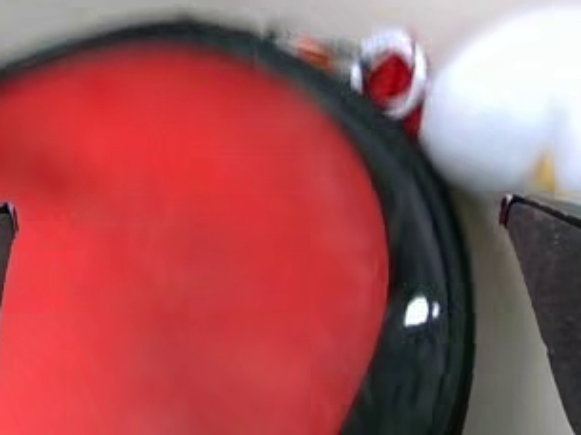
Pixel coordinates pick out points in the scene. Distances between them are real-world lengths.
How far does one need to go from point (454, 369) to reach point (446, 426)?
11 mm

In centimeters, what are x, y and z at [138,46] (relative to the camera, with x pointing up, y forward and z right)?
(4.9, 21.0, -4.4)

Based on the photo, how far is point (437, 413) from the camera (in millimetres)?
155

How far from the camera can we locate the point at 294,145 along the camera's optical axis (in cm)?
18.7

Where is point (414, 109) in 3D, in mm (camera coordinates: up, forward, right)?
(28, 197, 31)

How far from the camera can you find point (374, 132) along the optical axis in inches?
7.33

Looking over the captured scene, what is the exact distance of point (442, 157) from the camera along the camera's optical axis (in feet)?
0.61

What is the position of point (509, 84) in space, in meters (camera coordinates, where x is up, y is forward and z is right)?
(0.030, 0.176, 0.049)

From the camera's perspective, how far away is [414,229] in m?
0.17

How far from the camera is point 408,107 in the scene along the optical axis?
19.7 cm

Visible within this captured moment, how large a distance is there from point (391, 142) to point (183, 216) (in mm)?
53

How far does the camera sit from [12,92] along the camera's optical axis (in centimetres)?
21.1

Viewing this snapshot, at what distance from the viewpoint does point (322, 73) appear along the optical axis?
0.20 m

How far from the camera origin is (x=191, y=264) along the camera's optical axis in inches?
6.87

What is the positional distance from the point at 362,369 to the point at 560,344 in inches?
2.66
